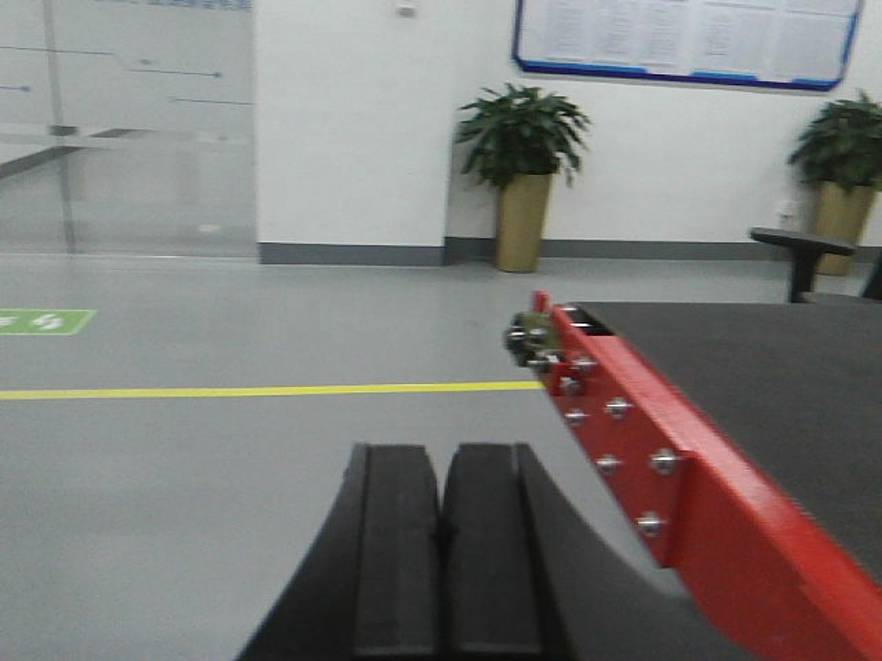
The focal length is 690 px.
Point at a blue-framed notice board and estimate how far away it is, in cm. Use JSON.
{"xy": [682, 39], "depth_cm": 354.6}
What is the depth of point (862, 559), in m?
0.389
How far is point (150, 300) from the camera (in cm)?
284.6
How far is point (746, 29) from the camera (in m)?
3.575
